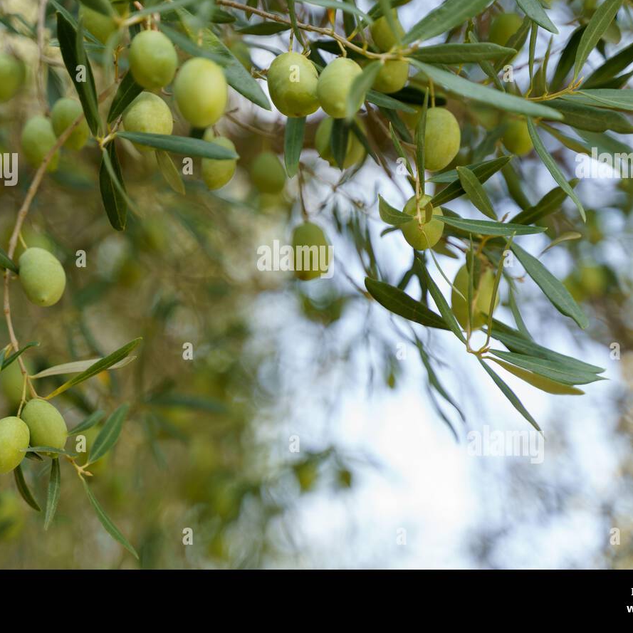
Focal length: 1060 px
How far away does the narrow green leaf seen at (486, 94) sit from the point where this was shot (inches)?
13.7
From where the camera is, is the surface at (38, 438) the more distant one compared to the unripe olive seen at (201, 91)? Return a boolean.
True
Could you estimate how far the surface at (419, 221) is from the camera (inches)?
16.2
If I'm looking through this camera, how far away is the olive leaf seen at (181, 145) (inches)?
15.7
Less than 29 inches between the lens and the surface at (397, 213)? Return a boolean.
True
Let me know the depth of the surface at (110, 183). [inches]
16.7
